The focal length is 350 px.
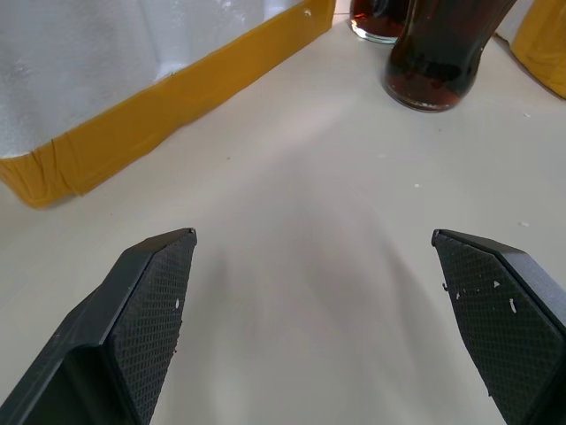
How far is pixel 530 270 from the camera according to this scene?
0.231 feet

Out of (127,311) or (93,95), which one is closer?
(127,311)

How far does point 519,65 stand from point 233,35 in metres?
0.216

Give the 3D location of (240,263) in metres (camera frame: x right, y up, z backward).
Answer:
(-0.018, -0.021, -0.154)

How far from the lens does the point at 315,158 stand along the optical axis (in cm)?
19.3

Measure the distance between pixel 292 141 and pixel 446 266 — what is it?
4.99 inches

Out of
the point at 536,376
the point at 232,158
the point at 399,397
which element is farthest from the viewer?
the point at 232,158

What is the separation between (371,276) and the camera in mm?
152

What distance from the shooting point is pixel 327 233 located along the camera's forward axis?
0.539ft

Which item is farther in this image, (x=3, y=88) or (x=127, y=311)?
(x=3, y=88)

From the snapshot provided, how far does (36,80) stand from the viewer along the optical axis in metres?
0.141

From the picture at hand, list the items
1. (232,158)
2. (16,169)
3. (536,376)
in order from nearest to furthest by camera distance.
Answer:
(536,376)
(16,169)
(232,158)

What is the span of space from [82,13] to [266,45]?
0.379 feet

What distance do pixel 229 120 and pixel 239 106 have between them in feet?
0.049

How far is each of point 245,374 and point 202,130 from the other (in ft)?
0.452

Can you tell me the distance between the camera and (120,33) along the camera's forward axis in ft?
0.517

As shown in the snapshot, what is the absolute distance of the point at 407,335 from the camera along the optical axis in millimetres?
137

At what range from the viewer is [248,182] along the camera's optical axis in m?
0.182

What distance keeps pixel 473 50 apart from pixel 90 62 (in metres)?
0.202

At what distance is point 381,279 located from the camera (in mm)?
151

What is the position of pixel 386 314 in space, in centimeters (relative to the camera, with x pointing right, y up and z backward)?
(4.3, -4.1, -14.2)

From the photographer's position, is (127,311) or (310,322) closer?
(127,311)

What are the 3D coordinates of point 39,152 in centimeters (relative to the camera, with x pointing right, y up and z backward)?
(-10.9, 2.8, -15.4)
